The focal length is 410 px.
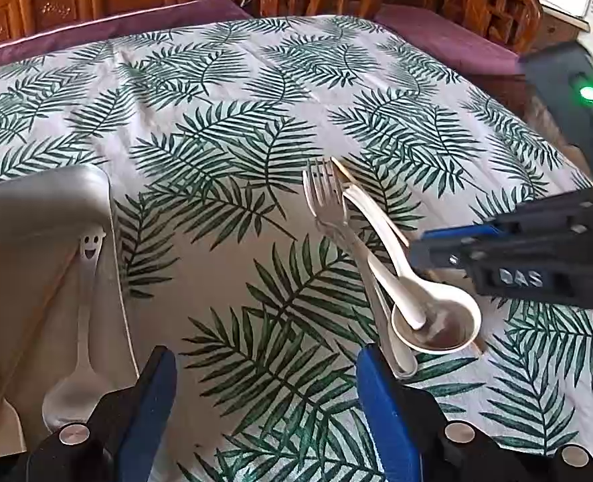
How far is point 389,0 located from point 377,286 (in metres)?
1.467

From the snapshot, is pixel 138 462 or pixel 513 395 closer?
pixel 138 462

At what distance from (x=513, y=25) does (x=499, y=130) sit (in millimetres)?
1018

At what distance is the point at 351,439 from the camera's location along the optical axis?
19.9cm

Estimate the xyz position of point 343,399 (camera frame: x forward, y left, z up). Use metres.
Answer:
(0.215, -0.027, -0.087)

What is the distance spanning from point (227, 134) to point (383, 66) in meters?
0.306

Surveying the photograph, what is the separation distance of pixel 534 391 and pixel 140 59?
57.8cm

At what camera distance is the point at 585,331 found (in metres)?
0.262

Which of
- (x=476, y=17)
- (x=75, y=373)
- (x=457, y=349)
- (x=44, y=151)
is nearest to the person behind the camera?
(x=75, y=373)

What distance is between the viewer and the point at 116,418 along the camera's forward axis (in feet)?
0.270

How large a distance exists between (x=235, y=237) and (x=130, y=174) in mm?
117

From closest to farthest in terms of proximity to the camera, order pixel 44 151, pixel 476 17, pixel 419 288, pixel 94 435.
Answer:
pixel 94 435 < pixel 419 288 < pixel 44 151 < pixel 476 17

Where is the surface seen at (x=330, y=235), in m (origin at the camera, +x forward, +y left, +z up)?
(0.303, -0.025, 0.004)

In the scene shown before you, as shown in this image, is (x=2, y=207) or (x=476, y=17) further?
(x=476, y=17)

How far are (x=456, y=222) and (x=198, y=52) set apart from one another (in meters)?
0.418

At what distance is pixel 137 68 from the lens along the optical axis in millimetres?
479

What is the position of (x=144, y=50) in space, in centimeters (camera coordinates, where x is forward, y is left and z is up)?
(52.6, 21.6, 28.0)

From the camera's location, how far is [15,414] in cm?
17.2

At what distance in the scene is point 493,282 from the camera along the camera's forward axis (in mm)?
175

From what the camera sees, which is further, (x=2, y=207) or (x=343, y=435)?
(x=2, y=207)

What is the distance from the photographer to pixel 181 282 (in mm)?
258

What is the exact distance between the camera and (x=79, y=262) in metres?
0.253

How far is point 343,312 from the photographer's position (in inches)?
10.11
